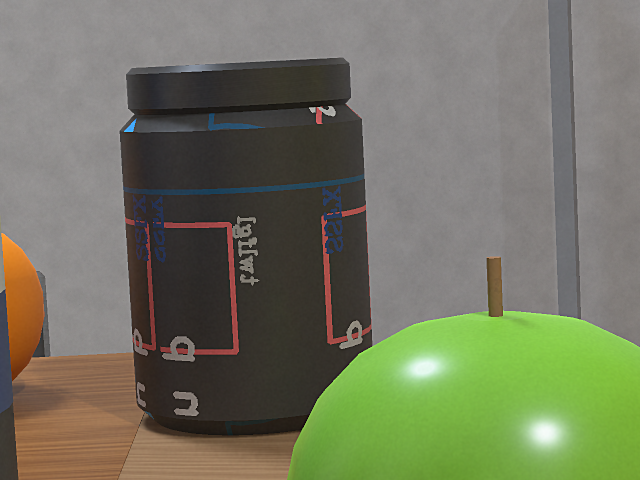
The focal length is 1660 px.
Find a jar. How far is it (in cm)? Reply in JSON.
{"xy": [244, 241], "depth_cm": 50.8}
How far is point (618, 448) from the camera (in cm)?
26.0
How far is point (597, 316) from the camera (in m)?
4.21
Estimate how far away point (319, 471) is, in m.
0.27
